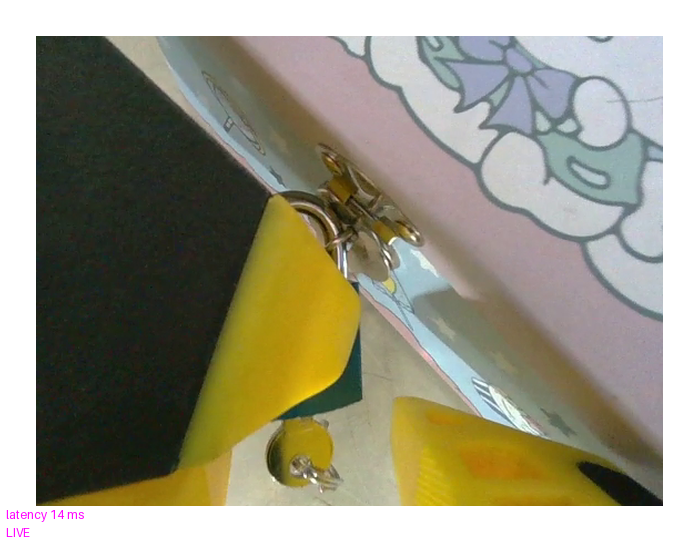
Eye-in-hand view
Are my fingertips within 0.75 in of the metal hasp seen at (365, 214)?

no

